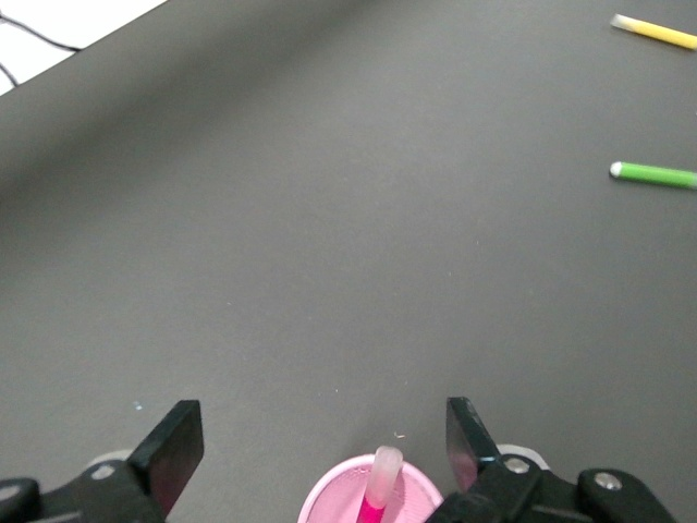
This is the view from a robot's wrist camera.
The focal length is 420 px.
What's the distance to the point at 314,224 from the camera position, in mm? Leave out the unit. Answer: 427
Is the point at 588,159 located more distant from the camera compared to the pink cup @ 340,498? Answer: Yep
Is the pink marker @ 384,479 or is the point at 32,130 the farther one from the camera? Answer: point at 32,130
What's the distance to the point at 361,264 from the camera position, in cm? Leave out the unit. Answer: 41
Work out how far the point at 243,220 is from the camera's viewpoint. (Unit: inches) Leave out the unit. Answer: 17
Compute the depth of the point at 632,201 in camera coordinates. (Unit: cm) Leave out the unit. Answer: 49
